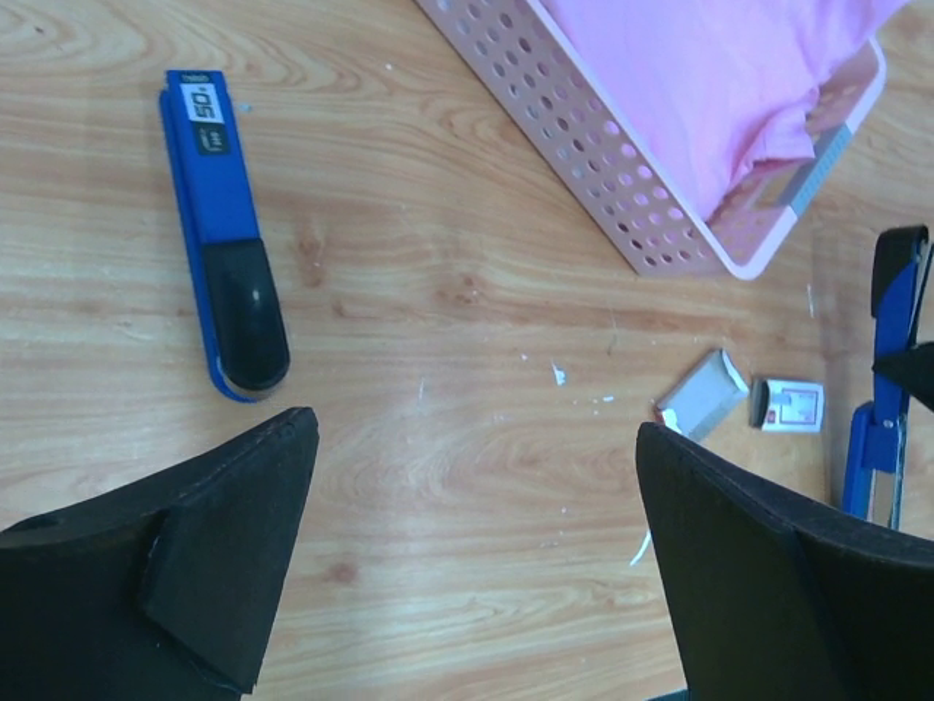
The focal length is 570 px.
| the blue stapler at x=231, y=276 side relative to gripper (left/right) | left |
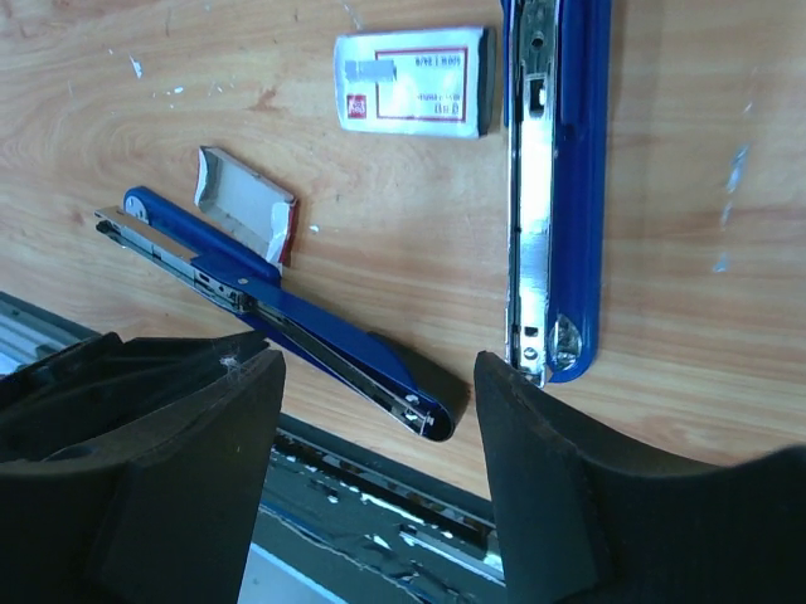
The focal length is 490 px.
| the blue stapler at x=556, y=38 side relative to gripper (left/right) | right |
